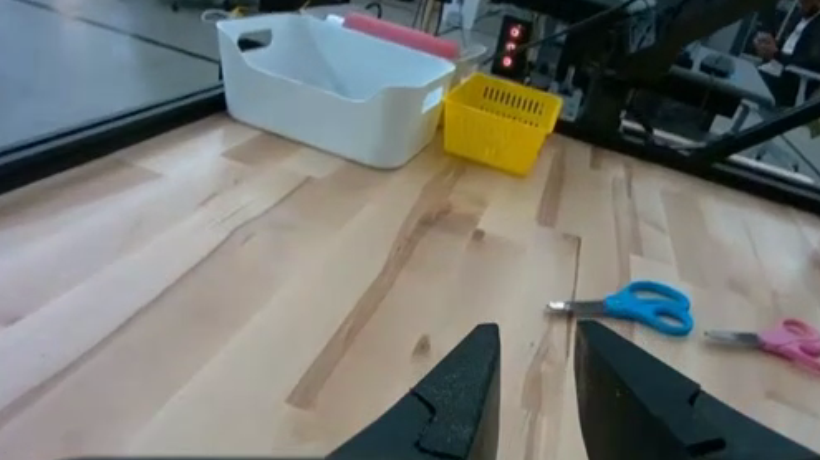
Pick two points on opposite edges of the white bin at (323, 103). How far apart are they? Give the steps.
Actual size ≈ 20.2 cm
Edge pixels: (220, 52), (436, 121)
Size in pixels = √((436 - 220)² + (121 - 52)²) = 227 px
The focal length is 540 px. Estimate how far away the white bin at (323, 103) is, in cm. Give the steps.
Depth = focal length × actual size / size in pixels = 540 × 20.2 / 227 = 48.1 cm
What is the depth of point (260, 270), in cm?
33.1
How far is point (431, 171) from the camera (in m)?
0.516
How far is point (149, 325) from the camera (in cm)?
27.3
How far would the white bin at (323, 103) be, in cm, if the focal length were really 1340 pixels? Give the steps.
Depth = focal length × actual size / size in pixels = 1340 × 20.2 / 227 = 119.2 cm
